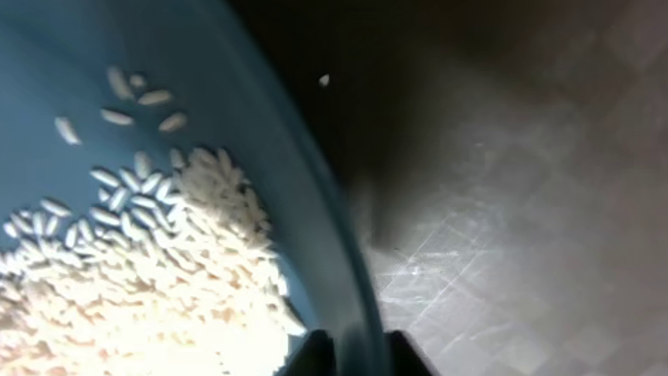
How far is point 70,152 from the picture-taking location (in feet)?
0.319

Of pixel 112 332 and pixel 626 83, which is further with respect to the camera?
pixel 112 332

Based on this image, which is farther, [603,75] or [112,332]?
[112,332]

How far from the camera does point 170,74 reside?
9.1 cm

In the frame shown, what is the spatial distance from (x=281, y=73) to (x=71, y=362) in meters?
0.094

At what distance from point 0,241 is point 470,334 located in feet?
0.382

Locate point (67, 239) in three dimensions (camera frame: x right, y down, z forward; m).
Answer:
(-0.060, 0.012, 0.106)

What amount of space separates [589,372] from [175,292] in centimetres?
11.0

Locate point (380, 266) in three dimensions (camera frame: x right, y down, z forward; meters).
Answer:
(0.012, 0.019, 0.112)

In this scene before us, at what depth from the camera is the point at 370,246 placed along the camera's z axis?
4.34 inches

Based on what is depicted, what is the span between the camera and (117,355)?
11.9cm

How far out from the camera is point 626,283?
0.110m

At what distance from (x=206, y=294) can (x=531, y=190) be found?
77mm

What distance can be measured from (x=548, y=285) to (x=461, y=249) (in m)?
0.025

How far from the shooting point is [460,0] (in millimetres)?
87

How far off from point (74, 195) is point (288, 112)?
0.050 meters

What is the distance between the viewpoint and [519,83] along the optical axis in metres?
0.092

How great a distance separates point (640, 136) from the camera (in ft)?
0.312

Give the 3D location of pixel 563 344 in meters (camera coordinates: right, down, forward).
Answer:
(0.061, 0.041, 0.118)

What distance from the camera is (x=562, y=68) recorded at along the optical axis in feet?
0.298
